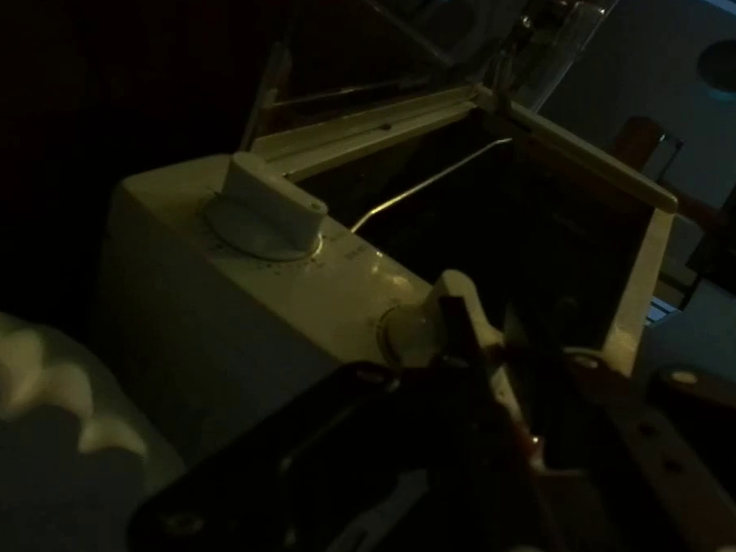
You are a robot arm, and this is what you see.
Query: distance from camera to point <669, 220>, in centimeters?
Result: Roughly 39.4 centimeters.
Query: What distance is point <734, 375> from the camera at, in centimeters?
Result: Close to 235.9 centimeters.
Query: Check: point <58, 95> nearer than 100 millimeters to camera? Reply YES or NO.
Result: NO
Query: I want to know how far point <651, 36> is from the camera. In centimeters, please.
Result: Close to 69.4 centimeters.
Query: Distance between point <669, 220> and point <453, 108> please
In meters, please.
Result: Estimated: 0.164 meters.
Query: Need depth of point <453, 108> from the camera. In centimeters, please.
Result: Looks like 41.6 centimeters.
